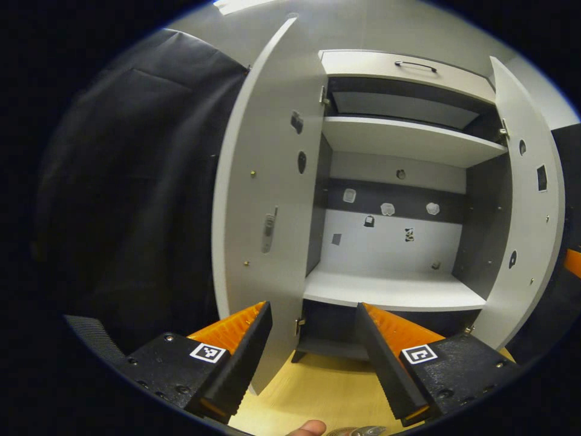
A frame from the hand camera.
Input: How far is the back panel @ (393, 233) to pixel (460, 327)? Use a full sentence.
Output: The direct distance between the back panel @ (393, 233) and pixel (460, 327) works out to 412 millimeters.
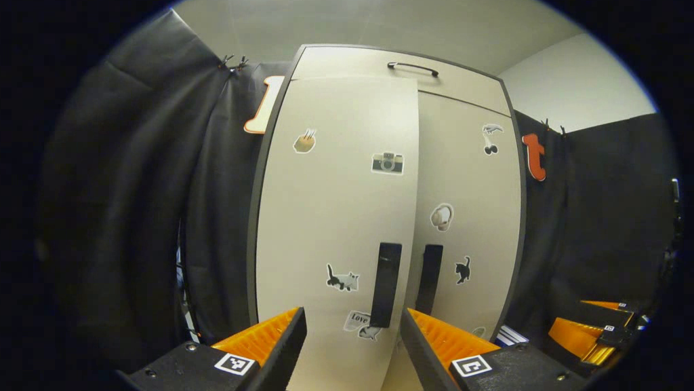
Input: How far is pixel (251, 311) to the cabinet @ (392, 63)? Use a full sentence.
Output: The direct distance between pixel (251, 311) and the cabinet @ (392, 63) works out to 618 millimeters.
